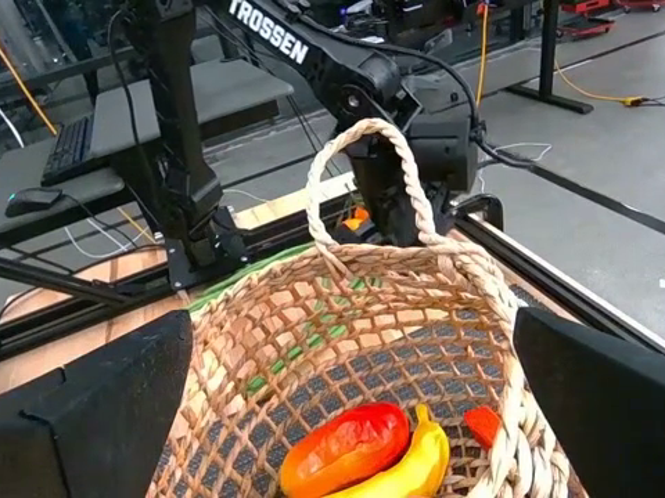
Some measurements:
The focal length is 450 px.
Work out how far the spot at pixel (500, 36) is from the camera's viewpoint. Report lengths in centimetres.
Approximately 380 cm
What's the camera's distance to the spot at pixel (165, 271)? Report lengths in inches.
Approximately 28 in
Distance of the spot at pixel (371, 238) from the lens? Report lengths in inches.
Approximately 21 in
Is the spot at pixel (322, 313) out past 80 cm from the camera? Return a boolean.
False
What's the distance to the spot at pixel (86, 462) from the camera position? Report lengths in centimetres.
Approximately 6 cm
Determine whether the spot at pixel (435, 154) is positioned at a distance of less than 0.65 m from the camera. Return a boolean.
True
